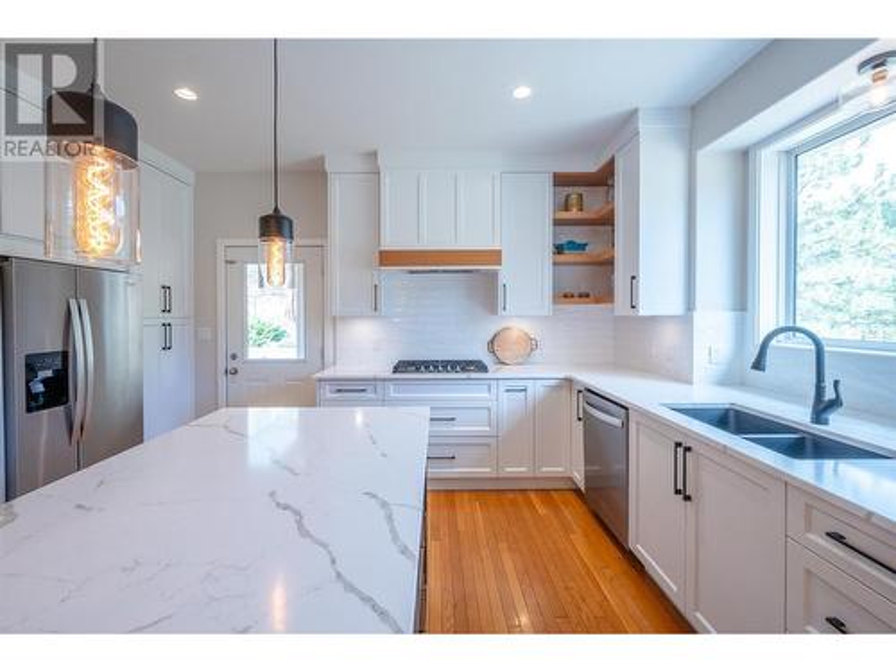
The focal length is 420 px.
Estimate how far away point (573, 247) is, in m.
3.455
